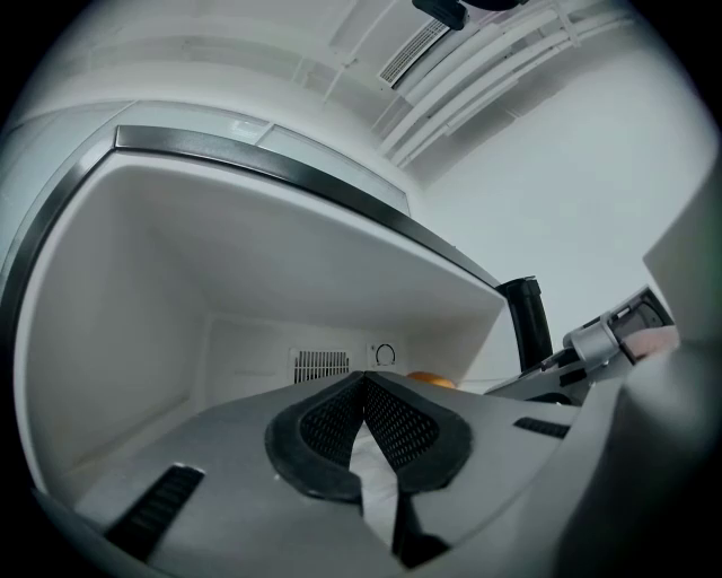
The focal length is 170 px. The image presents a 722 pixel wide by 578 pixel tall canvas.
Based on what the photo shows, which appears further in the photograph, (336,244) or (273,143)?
(273,143)

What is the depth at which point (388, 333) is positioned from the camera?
0.319m

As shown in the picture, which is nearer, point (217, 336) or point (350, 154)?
point (217, 336)

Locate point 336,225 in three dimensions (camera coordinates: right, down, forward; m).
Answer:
(-0.011, -0.028, 0.072)

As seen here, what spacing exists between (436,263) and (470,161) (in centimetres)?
161.3

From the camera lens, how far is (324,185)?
2.78 inches

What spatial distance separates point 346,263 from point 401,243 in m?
0.034

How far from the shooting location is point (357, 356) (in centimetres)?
27.0

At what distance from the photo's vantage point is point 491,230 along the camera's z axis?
0.900 metres

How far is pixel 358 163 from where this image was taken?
40.41 inches

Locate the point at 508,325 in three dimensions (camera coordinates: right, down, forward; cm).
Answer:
(19.9, 5.1, 18.8)

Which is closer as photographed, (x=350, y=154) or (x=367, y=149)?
(x=350, y=154)

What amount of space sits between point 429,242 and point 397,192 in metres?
1.317

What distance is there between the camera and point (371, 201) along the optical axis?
0.086 meters

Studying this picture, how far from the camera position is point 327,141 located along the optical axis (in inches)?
36.42

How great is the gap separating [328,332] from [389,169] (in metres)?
1.477

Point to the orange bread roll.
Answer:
(430, 378)

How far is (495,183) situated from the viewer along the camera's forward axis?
880 millimetres
